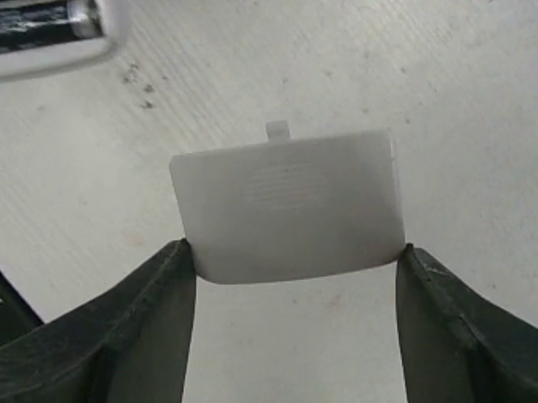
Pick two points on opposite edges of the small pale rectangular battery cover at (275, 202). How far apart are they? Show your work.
Physical size ~ 5.1 cm
Edges: (183, 215), (398, 186)
Apparent size = sqrt((398 - 183)**2 + (215 - 186)**2) = 217 px
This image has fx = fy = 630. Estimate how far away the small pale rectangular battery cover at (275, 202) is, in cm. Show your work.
Depth = focal length * physical size / apparent size = 630 * 5.1 / 217 = 14.8 cm
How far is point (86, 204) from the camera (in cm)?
30.5
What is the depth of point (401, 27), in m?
0.283
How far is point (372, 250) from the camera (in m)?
0.151
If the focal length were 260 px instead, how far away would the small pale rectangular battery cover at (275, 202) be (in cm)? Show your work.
Depth = focal length * physical size / apparent size = 260 * 5.1 / 217 = 6.1 cm
